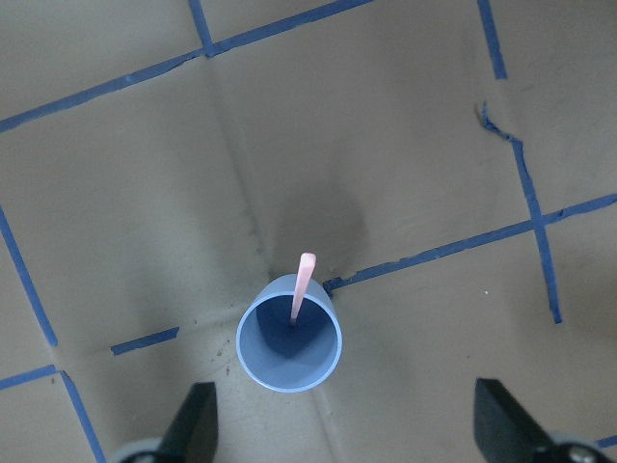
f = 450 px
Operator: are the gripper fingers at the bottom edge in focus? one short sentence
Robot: No, the fingers look dark and blurry.
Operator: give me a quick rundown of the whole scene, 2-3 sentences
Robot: A blue cup with a thin pink stick-like item in it is on a plain greyish surface. Strips of blue tape run across the surface in broken lines. Two dark gripper fingers show at the bottom edge, with nothing held between them.
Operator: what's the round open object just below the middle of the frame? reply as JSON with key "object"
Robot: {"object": "cup"}
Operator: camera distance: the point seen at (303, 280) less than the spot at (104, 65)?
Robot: Yes
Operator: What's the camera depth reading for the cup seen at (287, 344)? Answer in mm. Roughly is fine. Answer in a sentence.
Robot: The cup seen at (287, 344) is at a depth of 400 millimetres.
